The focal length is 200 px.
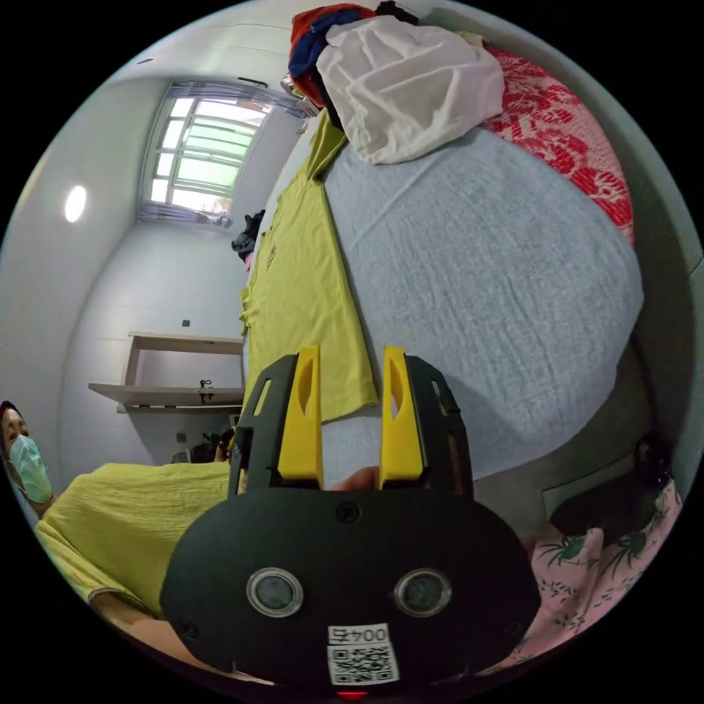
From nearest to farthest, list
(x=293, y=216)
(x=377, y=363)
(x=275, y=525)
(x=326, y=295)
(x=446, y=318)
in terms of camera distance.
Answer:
1. (x=275, y=525)
2. (x=446, y=318)
3. (x=377, y=363)
4. (x=326, y=295)
5. (x=293, y=216)

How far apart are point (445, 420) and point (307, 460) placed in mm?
55

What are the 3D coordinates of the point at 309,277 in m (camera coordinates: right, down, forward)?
(-0.071, -0.133, 0.323)

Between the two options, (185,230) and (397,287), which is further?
(185,230)

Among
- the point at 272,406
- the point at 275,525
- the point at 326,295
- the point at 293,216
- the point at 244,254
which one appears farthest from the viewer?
the point at 244,254

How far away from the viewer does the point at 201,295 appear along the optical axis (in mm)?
2410

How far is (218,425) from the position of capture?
5.827 ft

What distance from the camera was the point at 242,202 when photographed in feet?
8.658

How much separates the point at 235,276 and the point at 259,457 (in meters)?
3.571

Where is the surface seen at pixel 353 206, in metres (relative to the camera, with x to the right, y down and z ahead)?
(0.001, -0.206, 0.237)

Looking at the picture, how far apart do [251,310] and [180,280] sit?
2.813m

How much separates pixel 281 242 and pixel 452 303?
0.530 m

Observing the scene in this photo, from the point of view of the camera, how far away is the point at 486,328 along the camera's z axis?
0.114 meters

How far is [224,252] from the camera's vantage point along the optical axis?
9.370 ft

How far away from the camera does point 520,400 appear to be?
0.095 metres

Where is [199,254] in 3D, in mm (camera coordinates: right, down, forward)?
(-2512, -1688, 2578)

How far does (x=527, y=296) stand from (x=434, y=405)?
8.8 centimetres

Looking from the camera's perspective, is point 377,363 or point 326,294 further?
point 326,294

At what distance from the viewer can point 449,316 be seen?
13.6 centimetres

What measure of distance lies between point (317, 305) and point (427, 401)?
0.243m

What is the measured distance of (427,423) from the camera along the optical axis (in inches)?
2.94

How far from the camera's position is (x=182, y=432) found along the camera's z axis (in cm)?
161.5

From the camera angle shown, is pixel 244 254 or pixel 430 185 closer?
pixel 430 185
